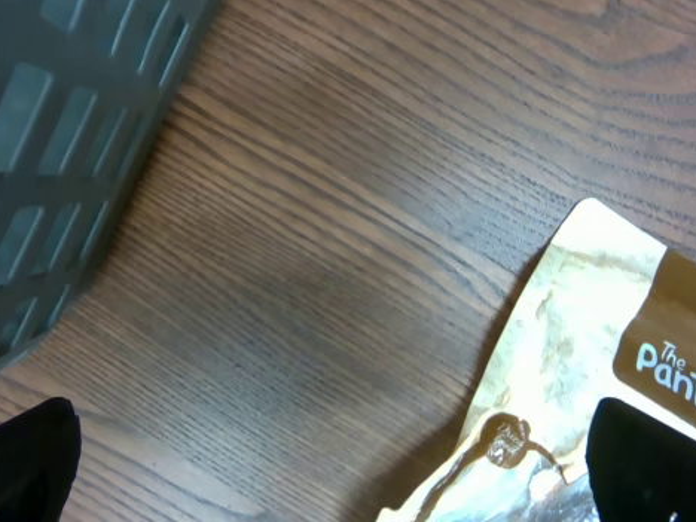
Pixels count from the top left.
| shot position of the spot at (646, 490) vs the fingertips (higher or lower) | lower |
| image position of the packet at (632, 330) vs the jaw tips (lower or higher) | higher |
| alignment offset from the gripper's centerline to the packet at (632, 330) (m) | right 0.129 / down 0.044 |
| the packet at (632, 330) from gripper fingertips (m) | 0.167 |
